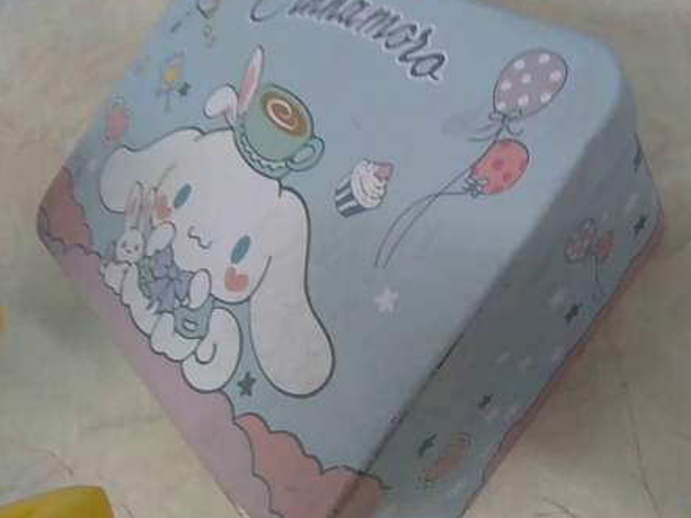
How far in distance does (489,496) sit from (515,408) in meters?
0.035

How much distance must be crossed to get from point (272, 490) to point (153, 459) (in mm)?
151

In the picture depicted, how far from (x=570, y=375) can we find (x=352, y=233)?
8.4 cm

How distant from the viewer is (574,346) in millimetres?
170

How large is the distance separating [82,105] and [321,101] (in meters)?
0.297

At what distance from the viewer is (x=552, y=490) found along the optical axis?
17.0cm

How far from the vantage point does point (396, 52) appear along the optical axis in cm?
15.6

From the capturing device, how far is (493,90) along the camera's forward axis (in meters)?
0.135

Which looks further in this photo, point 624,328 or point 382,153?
point 624,328

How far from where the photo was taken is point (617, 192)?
0.453 ft

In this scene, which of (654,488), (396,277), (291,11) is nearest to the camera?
(396,277)

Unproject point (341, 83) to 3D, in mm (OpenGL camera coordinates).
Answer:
(-1, 46, -164)

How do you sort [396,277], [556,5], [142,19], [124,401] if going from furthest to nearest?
[142,19] > [124,401] > [556,5] > [396,277]

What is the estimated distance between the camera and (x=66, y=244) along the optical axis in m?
0.217

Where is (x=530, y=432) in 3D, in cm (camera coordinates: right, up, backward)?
(5.5, -5.2, -17.9)

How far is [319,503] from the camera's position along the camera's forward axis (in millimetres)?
128

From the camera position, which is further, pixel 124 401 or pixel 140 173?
pixel 124 401

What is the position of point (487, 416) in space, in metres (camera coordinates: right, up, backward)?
(0.036, -0.040, -0.152)

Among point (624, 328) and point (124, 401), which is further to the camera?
point (124, 401)

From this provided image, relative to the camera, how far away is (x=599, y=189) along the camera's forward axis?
0.428ft

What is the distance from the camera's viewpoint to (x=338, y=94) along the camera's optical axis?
16.3cm

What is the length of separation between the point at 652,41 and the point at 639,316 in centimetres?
9.5

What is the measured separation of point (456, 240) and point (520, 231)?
0.014m
